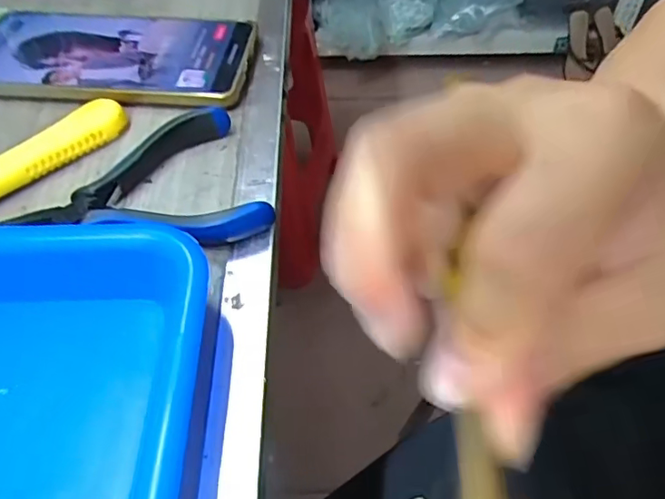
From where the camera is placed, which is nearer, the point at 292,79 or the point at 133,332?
the point at 133,332

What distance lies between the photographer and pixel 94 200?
252mm

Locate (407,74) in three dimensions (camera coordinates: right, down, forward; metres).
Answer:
(0.201, -0.465, 1.431)

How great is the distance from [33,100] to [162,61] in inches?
2.94

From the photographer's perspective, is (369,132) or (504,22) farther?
(504,22)

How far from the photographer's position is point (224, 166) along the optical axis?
27.6cm

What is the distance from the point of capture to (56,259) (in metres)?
0.22

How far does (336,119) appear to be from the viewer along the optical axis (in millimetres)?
1400

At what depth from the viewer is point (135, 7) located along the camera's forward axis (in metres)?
0.39

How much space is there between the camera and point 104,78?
0.31 metres

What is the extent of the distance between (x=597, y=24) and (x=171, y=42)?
1352 millimetres

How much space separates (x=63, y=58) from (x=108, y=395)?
214 mm

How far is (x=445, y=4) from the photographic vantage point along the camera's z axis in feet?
4.38

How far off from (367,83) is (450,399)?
4.601ft

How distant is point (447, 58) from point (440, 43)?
50 mm

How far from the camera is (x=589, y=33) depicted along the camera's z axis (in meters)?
1.34

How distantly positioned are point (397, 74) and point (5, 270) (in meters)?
1.35

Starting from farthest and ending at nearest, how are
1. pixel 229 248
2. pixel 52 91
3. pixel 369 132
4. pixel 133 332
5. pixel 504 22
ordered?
pixel 504 22
pixel 52 91
pixel 229 248
pixel 133 332
pixel 369 132

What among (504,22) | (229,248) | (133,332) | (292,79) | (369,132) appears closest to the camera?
(369,132)

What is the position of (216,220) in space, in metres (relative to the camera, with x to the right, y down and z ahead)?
(-0.050, -0.013, 0.234)

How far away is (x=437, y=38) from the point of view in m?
1.38

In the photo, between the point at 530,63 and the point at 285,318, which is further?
the point at 530,63

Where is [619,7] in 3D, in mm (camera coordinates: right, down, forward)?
(724, -610, 1337)
